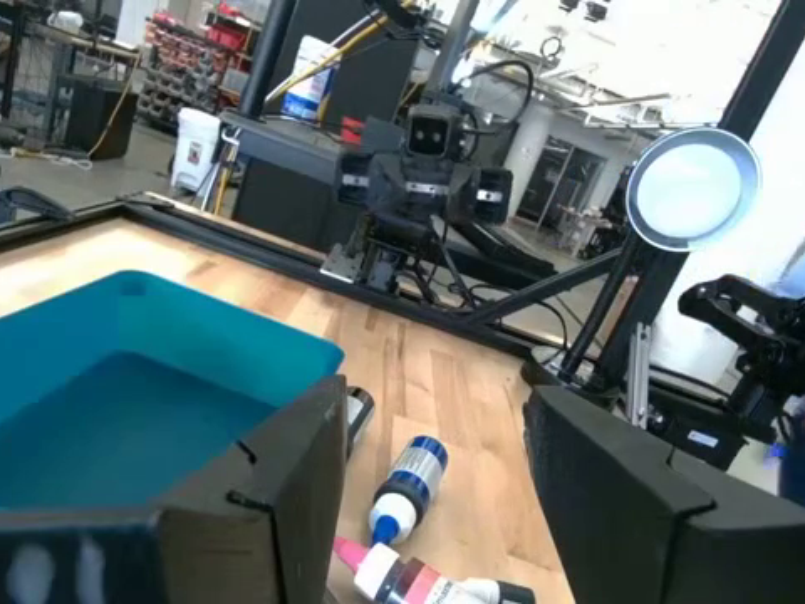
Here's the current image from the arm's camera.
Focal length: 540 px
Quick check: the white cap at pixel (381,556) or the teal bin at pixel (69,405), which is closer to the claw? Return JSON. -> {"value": "white cap"}
